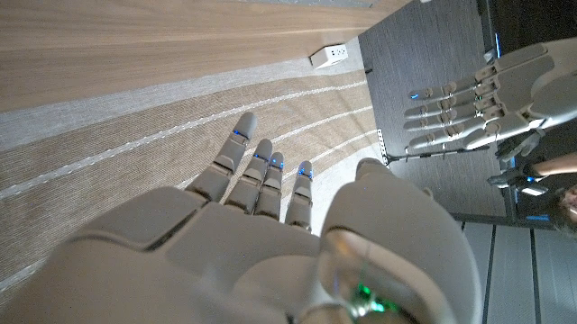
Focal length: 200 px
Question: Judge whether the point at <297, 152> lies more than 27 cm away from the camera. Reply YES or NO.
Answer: YES.

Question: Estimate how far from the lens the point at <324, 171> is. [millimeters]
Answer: Around 736 mm.

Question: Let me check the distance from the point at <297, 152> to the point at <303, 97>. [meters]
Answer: Around 0.188 m.

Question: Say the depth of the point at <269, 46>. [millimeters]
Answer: Around 481 mm.

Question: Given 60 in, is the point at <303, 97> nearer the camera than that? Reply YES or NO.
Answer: YES.

